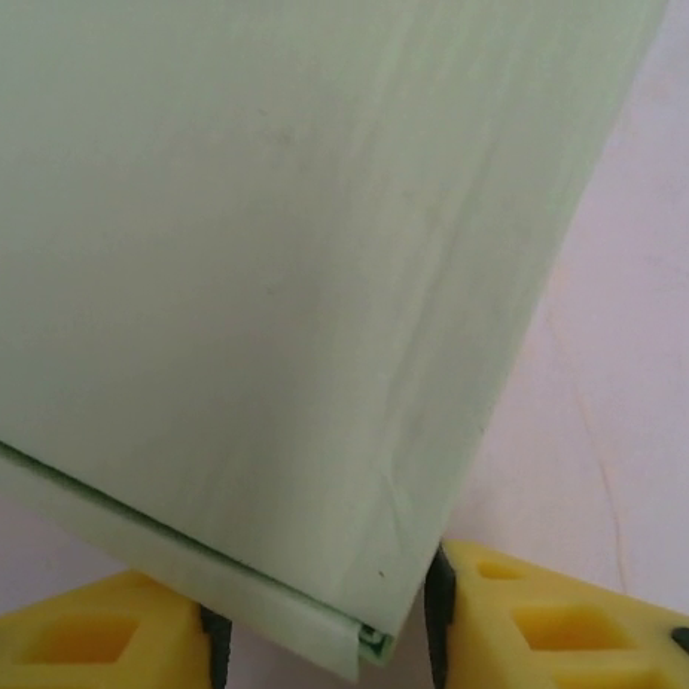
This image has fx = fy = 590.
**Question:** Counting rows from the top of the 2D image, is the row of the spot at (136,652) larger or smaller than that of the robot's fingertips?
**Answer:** The row number is larger for the spot at (136,652).

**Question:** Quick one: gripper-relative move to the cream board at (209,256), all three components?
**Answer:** Head 1.6 centimeters to the left, 5.1 centimeters up and 0.5 centimeters forward.

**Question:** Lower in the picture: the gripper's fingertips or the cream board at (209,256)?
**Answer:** The gripper's fingertips are lower in the picture.

